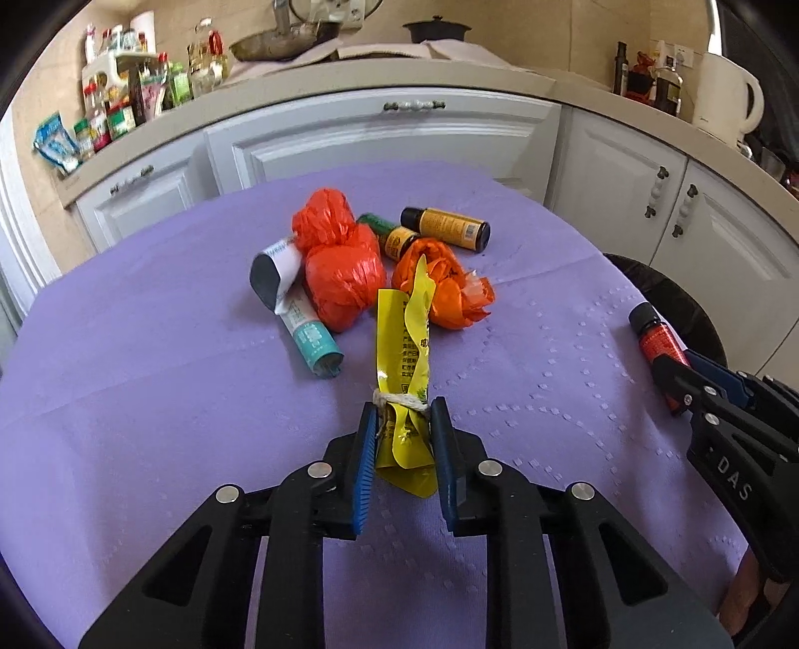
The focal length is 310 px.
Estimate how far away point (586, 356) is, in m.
0.151
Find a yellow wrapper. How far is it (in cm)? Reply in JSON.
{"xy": [406, 465], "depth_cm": 10.0}
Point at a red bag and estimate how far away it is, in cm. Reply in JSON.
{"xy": [345, 273], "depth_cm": 14.8}
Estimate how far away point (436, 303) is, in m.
0.149
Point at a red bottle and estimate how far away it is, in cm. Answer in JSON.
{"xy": [655, 339], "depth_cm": 13.3}
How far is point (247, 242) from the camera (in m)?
0.245
